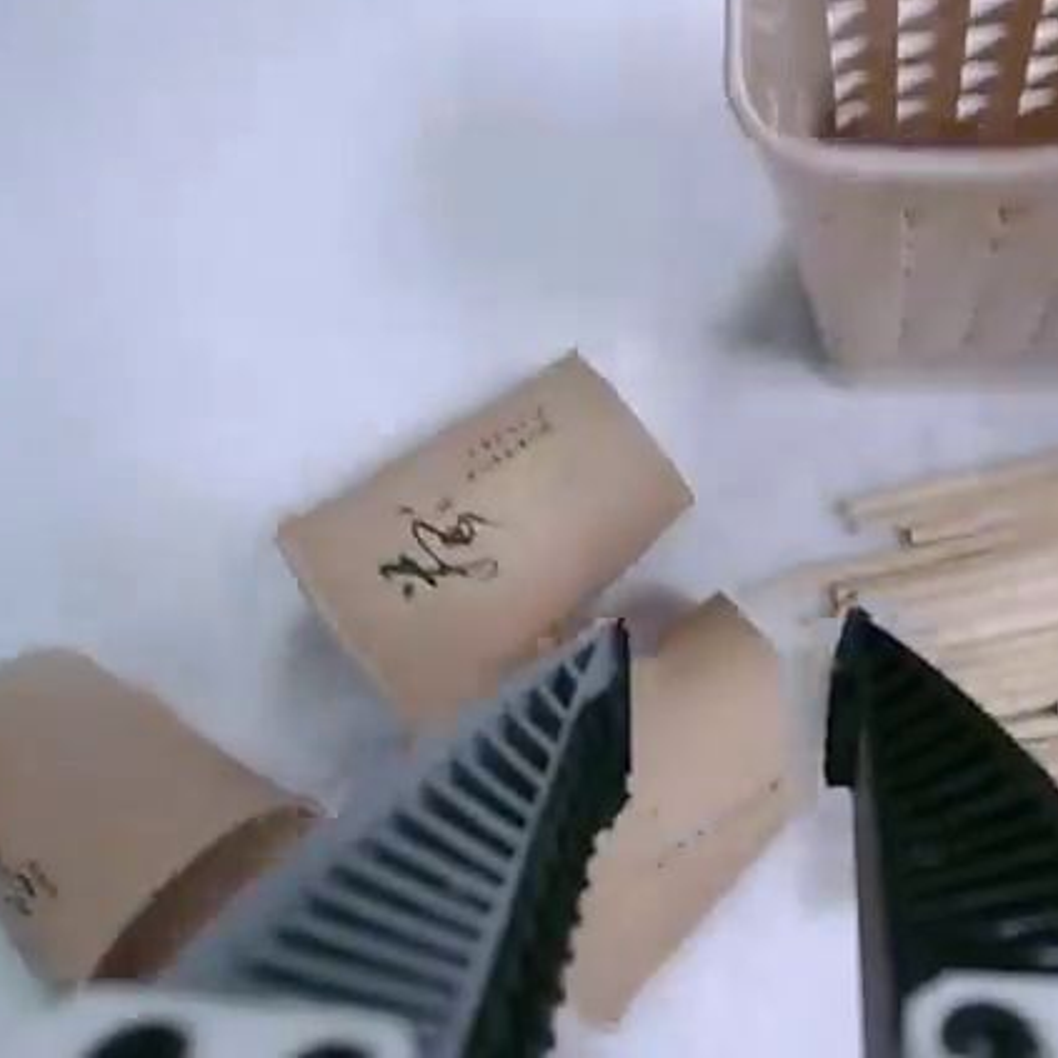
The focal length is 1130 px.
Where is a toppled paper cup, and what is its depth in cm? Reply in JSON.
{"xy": [706, 809], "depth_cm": 24.8}
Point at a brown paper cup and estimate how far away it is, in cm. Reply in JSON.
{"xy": [106, 831], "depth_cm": 25.4}
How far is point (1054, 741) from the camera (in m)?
0.290
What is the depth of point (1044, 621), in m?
0.294
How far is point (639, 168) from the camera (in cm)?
33.9
